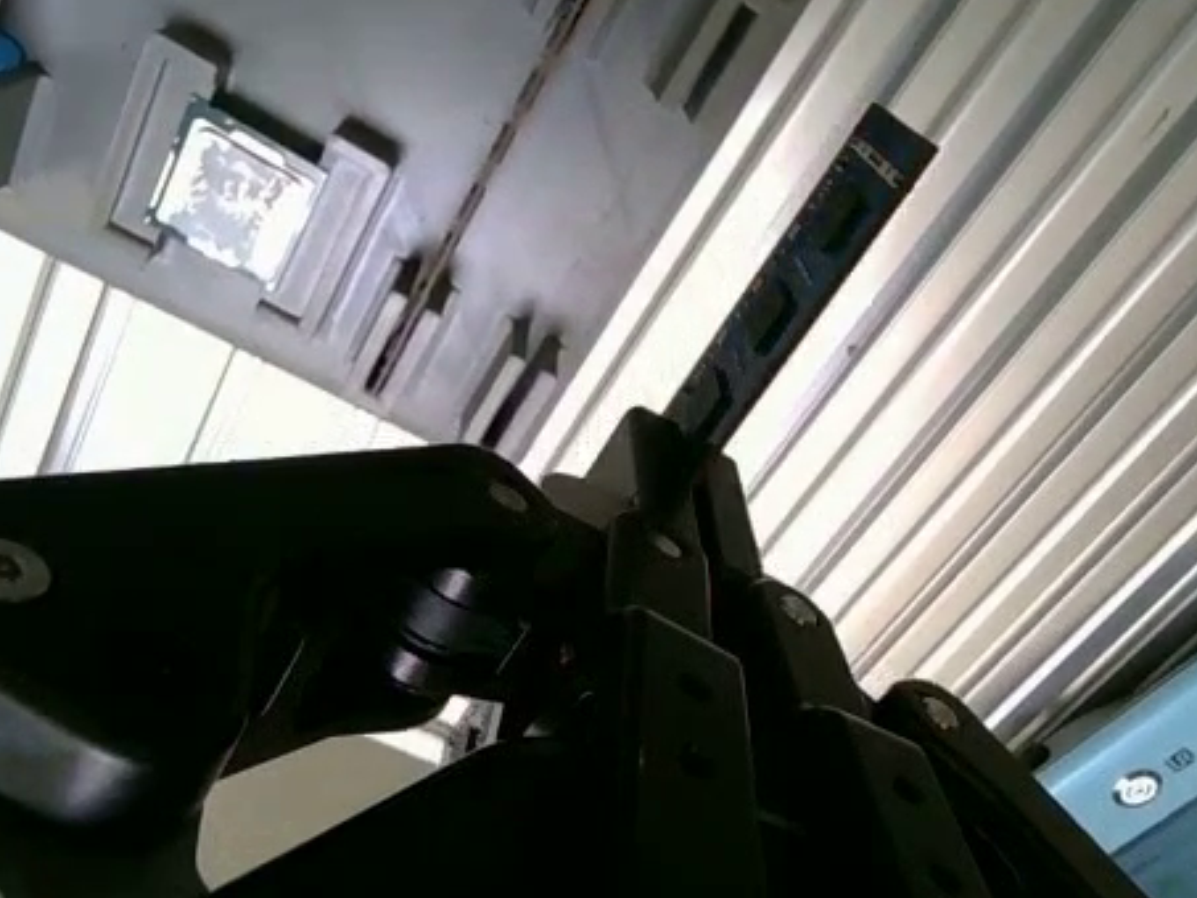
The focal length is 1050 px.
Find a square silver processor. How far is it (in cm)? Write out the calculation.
Location: (233, 196)
Endpoints: (170, 161), (302, 232)
Size in the image = √((302 − 170)² + (232 − 161)²) = 150 px
True size ≈ 3.7 cm
Depth = focal length × true size ÷ size in the image = 1050 × 3.7 ÷ 150 = 25.9 cm
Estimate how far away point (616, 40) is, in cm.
26.5
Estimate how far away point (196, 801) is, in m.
0.071
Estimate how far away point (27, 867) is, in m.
0.066
